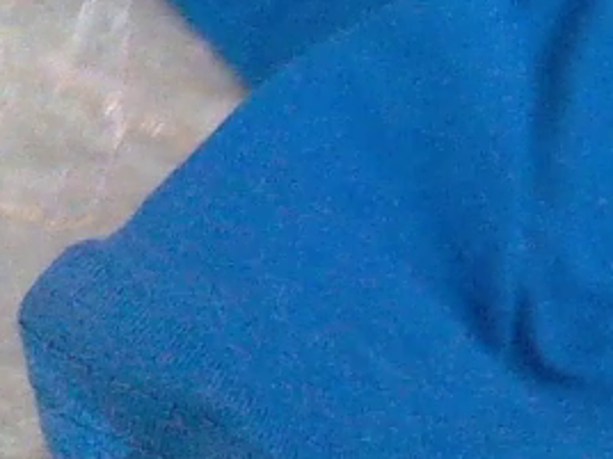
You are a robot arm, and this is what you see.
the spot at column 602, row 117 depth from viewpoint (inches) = 9.6
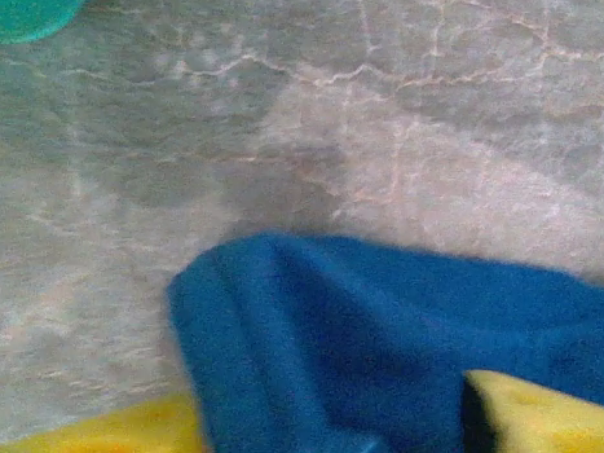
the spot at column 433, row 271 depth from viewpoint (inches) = 4.6
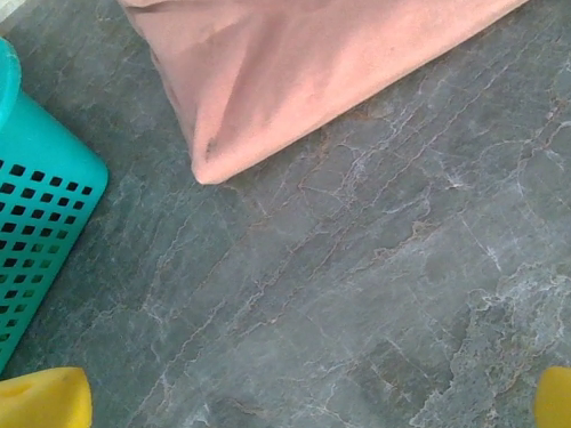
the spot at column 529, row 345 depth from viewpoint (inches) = 7.4
